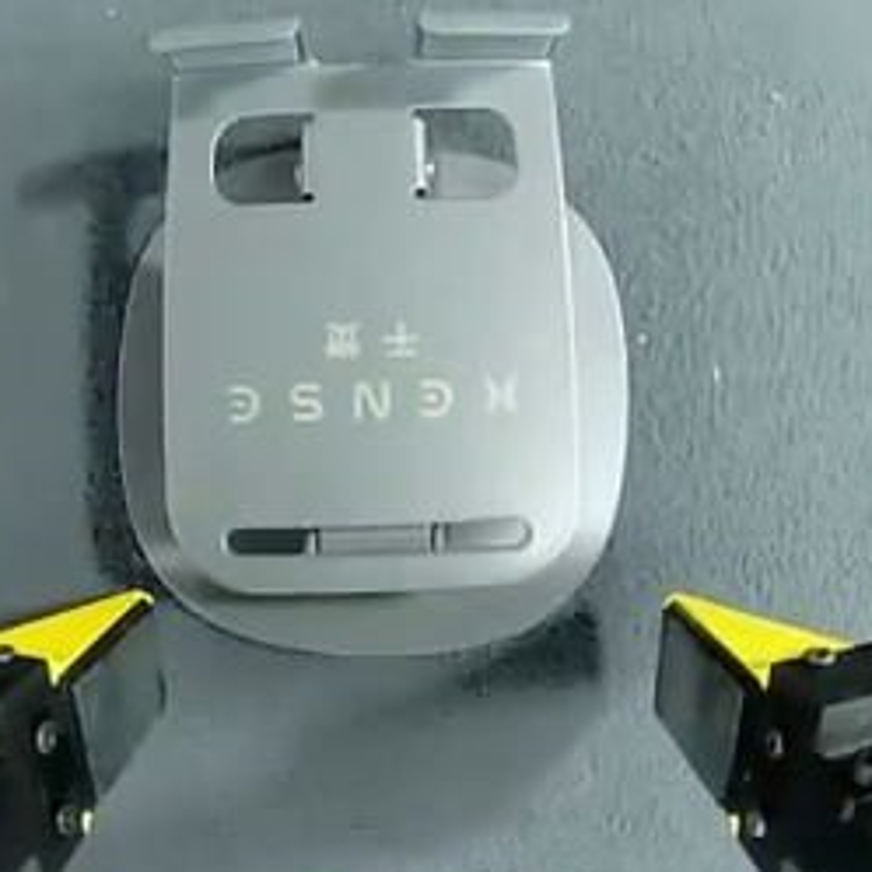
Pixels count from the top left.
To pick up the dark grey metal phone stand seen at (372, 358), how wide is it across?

Close to 3.3 in.

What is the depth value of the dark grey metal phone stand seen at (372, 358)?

It's roughly 4.0 in from the lens.

